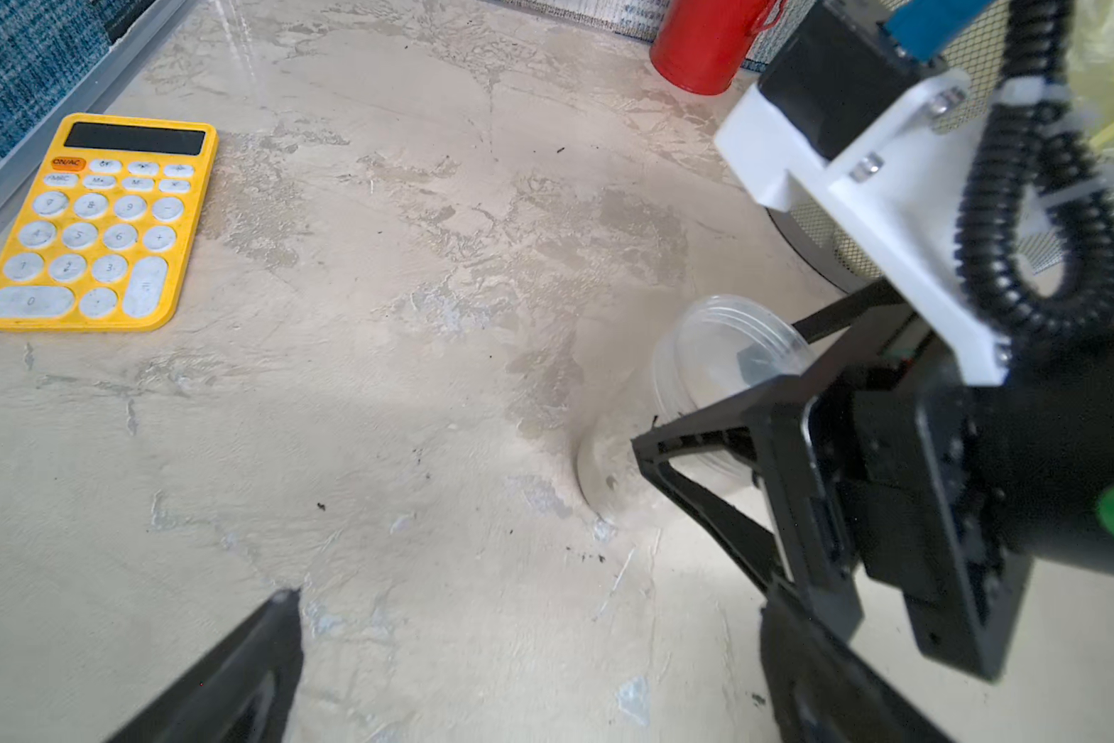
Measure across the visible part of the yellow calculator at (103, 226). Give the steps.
True size: about 9.3 cm
Opposite edges: (22, 206), (190, 249)
Size in pixels = sqrt((190 - 22)^2 + (249 - 206)^2) = 173 px
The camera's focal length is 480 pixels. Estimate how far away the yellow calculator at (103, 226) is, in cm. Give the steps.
Distance from the camera = focal length * true size / size in pixels = 480 * 9.3 / 173 = 25.8 cm
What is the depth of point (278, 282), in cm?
27.7
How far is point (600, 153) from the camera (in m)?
0.382
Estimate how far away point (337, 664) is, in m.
0.206
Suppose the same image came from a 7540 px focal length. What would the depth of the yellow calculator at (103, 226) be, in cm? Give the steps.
Distance from the camera = focal length * true size / size in pixels = 7540 * 9.3 / 173 = 405.3 cm
